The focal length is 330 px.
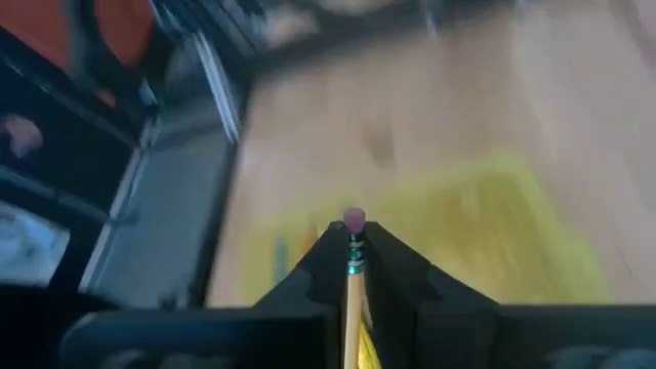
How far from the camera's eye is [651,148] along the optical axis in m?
0.248

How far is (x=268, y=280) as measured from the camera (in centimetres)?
34.6

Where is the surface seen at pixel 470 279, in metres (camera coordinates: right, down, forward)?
(0.115, 0.076, 0.262)

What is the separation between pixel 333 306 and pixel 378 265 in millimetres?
28

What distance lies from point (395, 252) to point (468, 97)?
31.1 cm

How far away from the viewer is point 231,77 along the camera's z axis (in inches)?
20.82

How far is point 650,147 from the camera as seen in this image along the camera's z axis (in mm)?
249

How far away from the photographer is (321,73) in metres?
0.471

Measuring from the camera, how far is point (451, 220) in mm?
290

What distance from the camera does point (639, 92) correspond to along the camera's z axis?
0.270 metres

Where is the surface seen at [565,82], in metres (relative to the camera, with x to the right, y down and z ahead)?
(0.221, -0.094, 0.303)

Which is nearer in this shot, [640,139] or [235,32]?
[640,139]

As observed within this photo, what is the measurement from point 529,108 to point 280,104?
31.3cm

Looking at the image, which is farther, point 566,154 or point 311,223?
point 311,223

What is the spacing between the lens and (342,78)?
44.5cm

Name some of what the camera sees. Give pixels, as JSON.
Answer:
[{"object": "pencil", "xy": [353, 292]}]

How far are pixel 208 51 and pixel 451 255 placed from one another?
36.6cm

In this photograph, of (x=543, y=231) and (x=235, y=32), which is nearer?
(x=543, y=231)
